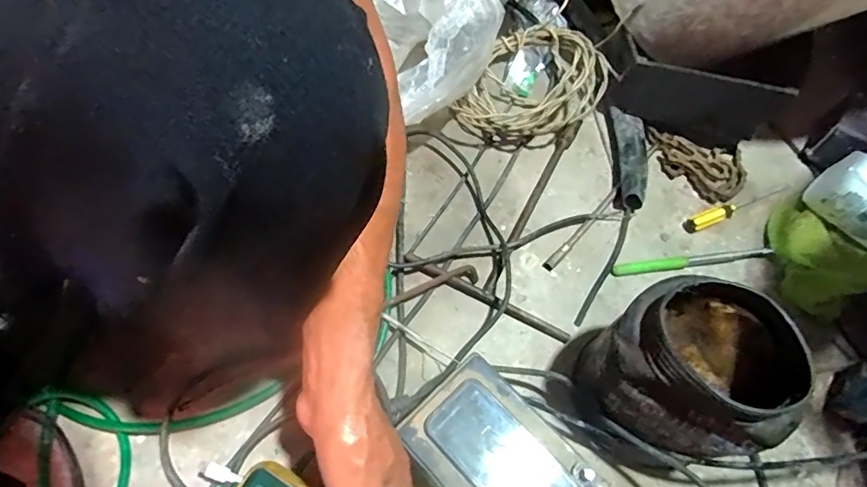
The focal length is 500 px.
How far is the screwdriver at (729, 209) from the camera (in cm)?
62.5
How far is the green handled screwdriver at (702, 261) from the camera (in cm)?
58.9
